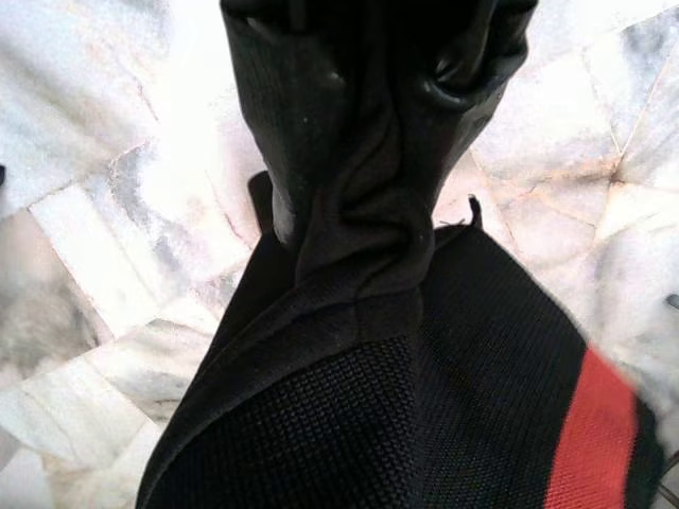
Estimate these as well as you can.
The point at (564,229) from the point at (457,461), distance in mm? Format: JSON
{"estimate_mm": 893}
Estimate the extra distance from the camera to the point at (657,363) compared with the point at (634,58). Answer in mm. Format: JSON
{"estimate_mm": 307}
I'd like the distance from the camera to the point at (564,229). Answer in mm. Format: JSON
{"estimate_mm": 854}
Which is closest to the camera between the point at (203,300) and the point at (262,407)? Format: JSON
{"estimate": "point at (262,407)"}
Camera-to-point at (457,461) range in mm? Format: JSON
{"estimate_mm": 80}
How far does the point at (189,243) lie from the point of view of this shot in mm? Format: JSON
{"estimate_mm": 801}
